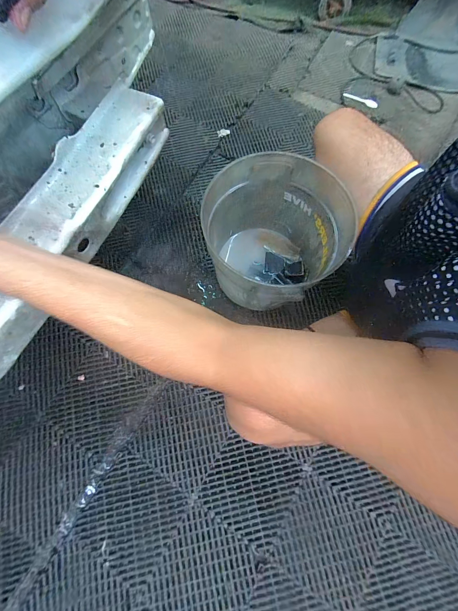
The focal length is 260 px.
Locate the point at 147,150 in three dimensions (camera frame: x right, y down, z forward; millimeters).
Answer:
(-134, -257, 398)

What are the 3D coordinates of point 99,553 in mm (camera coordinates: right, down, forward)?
(-290, 544, 618)

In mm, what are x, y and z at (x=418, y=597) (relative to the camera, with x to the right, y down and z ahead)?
(392, 601, 607)

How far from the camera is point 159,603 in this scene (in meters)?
0.60

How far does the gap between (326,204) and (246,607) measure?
87.6 centimetres

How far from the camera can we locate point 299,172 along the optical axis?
1.853ft

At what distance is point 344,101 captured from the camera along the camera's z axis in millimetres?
946

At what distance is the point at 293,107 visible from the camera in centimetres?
94.5

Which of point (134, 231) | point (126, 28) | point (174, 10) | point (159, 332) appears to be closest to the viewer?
point (159, 332)

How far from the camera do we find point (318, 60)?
99.3cm

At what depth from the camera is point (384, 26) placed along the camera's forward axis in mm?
999

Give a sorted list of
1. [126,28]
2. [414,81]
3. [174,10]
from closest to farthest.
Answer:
1. [126,28]
2. [414,81]
3. [174,10]

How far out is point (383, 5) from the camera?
996 mm

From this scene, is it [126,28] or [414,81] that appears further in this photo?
[414,81]

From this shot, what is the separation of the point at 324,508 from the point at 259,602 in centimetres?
22.2

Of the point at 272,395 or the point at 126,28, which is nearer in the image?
the point at 272,395

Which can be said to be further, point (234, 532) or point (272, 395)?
point (234, 532)

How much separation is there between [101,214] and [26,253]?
140mm

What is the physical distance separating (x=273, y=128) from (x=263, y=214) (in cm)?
43.6

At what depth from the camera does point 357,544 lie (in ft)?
2.05

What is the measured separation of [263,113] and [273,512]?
4.100 feet

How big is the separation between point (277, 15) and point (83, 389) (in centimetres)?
165.8

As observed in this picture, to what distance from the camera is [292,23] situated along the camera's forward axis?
1017 mm
